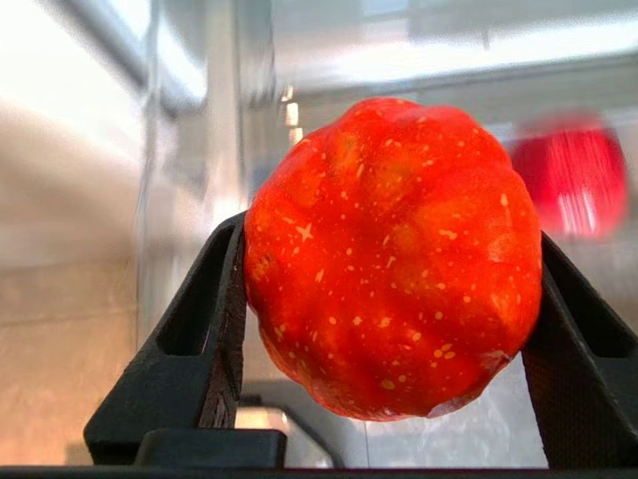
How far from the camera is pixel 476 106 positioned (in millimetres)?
409

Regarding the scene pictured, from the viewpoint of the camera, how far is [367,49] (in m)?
0.384

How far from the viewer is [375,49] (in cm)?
38.4

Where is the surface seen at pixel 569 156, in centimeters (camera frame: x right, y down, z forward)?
(15.3, -5.1, 25.5)

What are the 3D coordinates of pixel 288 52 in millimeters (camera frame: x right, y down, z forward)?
(-27, -166, 386)

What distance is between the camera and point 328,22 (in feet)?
1.245

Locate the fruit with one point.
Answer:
[391, 259]

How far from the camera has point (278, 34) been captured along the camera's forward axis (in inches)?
15.01

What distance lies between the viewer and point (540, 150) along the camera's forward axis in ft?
0.851

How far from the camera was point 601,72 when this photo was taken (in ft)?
1.308

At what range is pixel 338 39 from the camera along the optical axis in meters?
0.382
